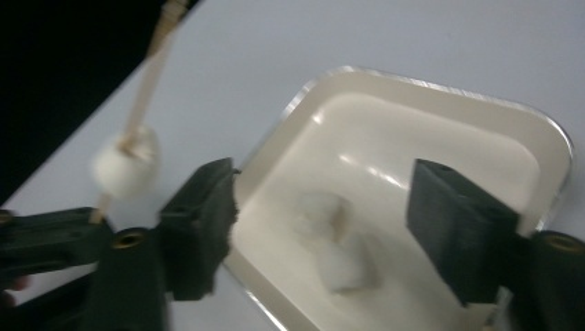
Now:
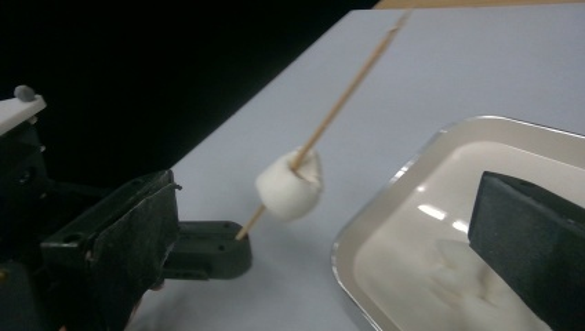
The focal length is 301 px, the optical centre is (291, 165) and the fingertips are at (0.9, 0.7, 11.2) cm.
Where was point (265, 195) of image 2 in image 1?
[102, 179]
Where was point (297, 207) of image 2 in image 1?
[135, 184]
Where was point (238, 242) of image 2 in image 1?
[95, 225]
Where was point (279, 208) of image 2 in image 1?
[114, 189]
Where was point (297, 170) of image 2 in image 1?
[129, 149]
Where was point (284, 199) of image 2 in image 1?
[117, 180]
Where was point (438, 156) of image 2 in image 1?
[306, 113]
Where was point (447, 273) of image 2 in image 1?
[305, 224]
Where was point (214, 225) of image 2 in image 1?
[65, 214]
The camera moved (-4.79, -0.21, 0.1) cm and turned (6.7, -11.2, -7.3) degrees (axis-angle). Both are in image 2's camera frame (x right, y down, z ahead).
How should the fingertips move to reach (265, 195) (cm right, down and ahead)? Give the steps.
Match in image 1: (102, 179)
Lens distortion: small
With the camera's turn undone = (102, 179) rotated by (-6.7, 11.2, 7.3) degrees = (172, 193)
Disparity in x = 172 − 265 = -93 px
Pixels from centre = 172 − 291 = -119 px
Depth = (focal length × move right − pixels from centre × move ahead) / disparity = (301 × (-4.79) − (-119) × 0.1) / (-93) = (-1441.79 − (-11.9)) / (-93) = -1429.89 / (-93) = 15.4 cm
Right of the camera = (x − centre x) × depth / focal length = (265 − 291) × 15.4 / 301 = -1.3 cm
Down from the camera = (y − centre y) × depth / focal length = (195 − 165) × 15.4 / 301 = 1.5 cm
From the fingertips = (right, down, depth) − fingertips = (-1.3, 1.5, 15.4) − (0.9, 0.7, 11.2) = (-2.2, 0.8, 4.2) cm
Would closing now pinch that exact spot? no
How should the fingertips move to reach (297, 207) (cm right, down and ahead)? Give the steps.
Match in image 1: (135, 184)
Lens distortion: small
With the camera's turn undone = (135, 184) rotated by (-6.7, 11.2, 7.3) degrees = (199, 202)
Disparity in x = 199 − 297 = -98 px
Pixels from centre = 199 − 291 = -92 px
Depth = (focal length × move right − pixels from centre × move ahead) / disparity = (301 × (-4.79) − (-92) × 0.1) / (-98) = (-1441.79 − (-9.2)) / (-98) = -1432.59 / (-98) = 14.6 cm
Right of the camera = (x − centre x) × depth / focal length = (297 − 291) × 14.6 / 301 = 0.3 cm
Down from the camera = (y − centre y) × depth / focal length = (207 − 165) × 14.6 / 301 = 2.0 cm
From the fingertips = (right, down, depth) − fingertips = (0.3, 2.0, 14.6) − (0.9, 0.7, 11.2) = (-0.6, 1.3, 3.4) cm
Would closing now pinch that exact spot? no
